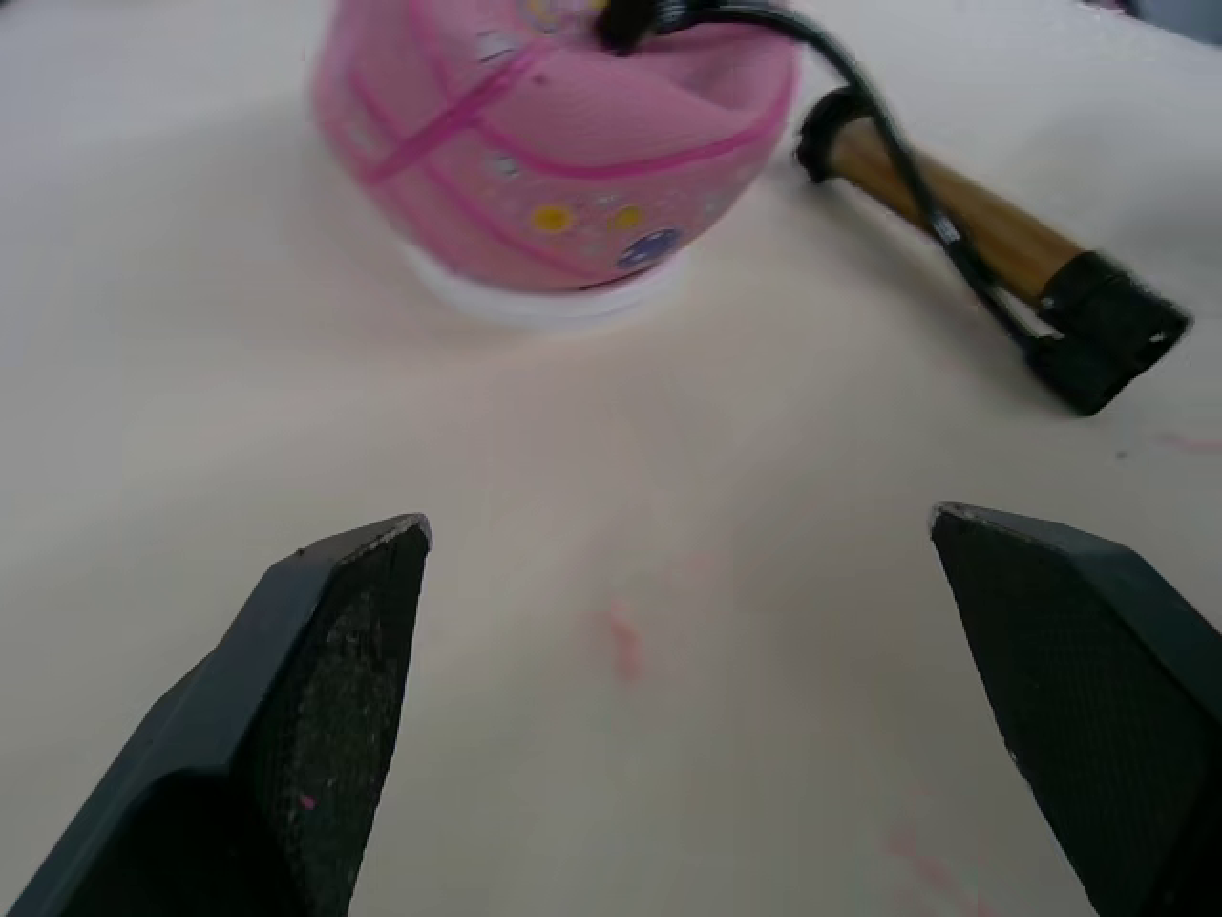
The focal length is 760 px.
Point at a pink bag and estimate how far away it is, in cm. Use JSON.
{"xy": [541, 161], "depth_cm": 19.3}
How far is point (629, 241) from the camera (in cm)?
23.6
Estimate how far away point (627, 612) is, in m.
0.189
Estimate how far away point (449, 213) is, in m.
0.216
